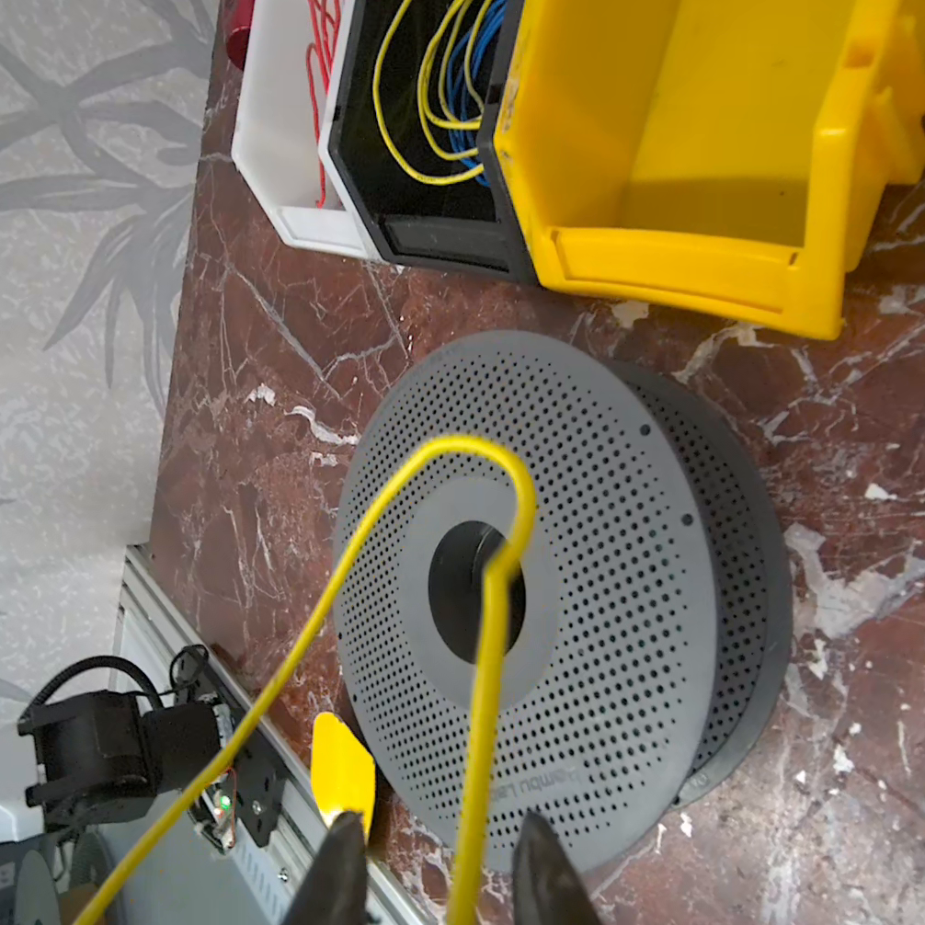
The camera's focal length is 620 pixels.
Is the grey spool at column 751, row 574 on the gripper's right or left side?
In the photo, the grey spool at column 751, row 574 is found to the right of the gripper.

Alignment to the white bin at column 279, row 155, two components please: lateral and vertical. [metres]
To face the white bin head-on, the hand should translate 0.10 metres left and 0.08 metres up.

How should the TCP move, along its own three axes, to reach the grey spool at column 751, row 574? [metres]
The fingertips will meet the grey spool at column 751, row 574 after a gripper-frame move of 0.12 metres right, 0.05 metres down and 0.13 metres forward.

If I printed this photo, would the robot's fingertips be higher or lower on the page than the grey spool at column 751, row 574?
In the photo, the robot's fingertips appear lower than the grey spool at column 751, row 574.

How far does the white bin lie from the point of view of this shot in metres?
The scene depth at the white bin is 0.42 metres.

